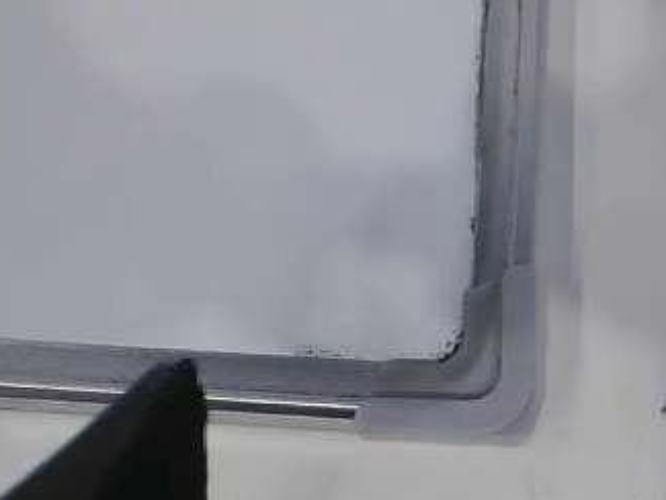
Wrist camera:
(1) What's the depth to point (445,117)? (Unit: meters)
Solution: Approximately 0.308 m.
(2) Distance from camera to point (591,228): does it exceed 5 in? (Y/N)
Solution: Y.
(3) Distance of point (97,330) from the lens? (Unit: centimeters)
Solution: Approximately 29.9 cm.
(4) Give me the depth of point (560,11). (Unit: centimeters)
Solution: Approximately 31.7 cm.
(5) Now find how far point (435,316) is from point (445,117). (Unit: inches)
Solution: Approximately 2.5 in.
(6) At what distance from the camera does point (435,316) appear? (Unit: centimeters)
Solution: Approximately 28.7 cm.
